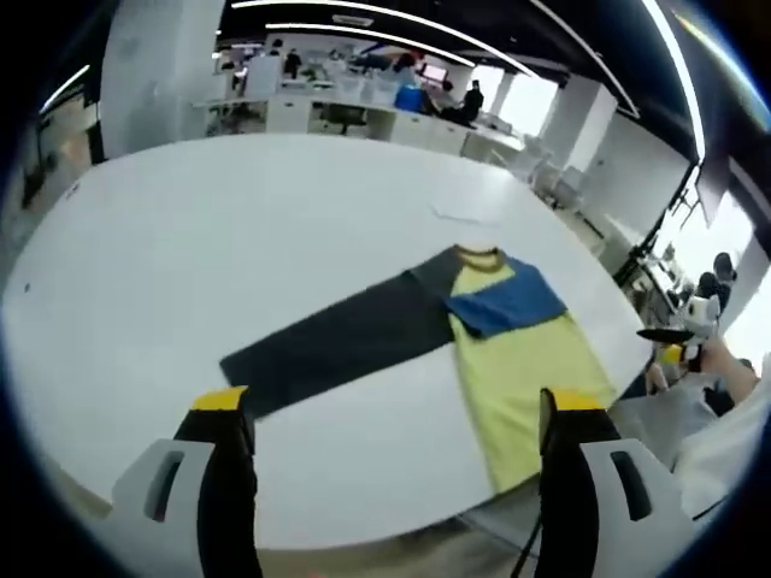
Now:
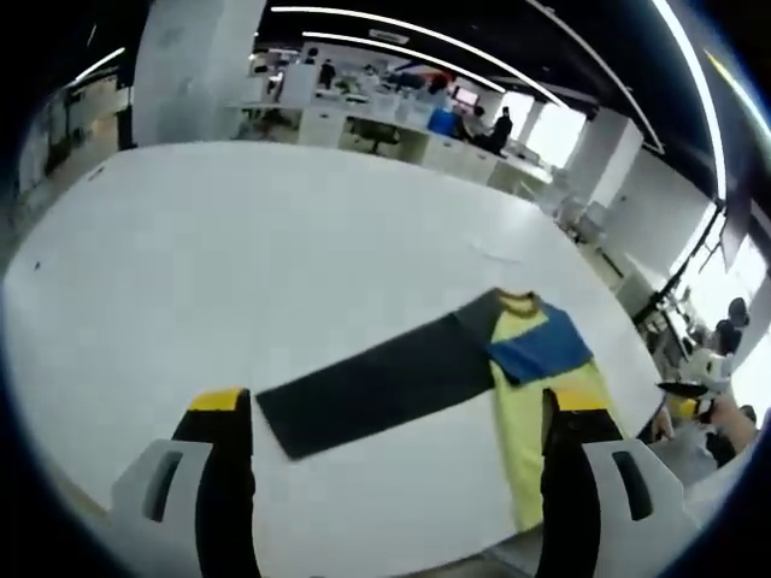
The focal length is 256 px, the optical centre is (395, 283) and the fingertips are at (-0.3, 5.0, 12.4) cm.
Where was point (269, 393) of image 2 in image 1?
[231, 357]
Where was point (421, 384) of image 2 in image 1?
[377, 338]
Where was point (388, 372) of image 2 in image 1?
[346, 329]
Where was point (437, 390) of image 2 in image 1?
[395, 344]
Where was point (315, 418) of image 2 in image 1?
[274, 376]
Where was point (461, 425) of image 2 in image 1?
[424, 378]
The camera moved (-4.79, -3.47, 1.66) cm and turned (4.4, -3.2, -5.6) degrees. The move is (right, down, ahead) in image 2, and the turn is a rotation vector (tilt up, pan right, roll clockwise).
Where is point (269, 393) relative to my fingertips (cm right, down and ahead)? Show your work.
In image 1: (231, 357)
Lens distortion: too large to triangulate
Estimated depth ≈ 24.8 cm
Right of the camera ≈ -14.5 cm
Down from the camera ≈ 12.6 cm
Offset = (right, down, depth) - fingertips = (-14.5, 12.6, 24.8) - (-0.3, 5.0, 12.4) = (-14.2, 7.6, 12.4) cm
If I closed now, would that point be between the fingertips? no
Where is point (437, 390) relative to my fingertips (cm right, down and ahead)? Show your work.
In image 1: (395, 344)
Lens distortion: too large to triangulate
Estimated depth ≈ 31.7 cm
Right of the camera ≈ 5.6 cm
Down from the camera ≈ 14.4 cm
Offset = (right, down, depth) - fingertips = (5.6, 14.4, 31.7) - (-0.3, 5.0, 12.4) = (5.9, 9.4, 19.3) cm
If I closed now, would that point be between the fingertips? no
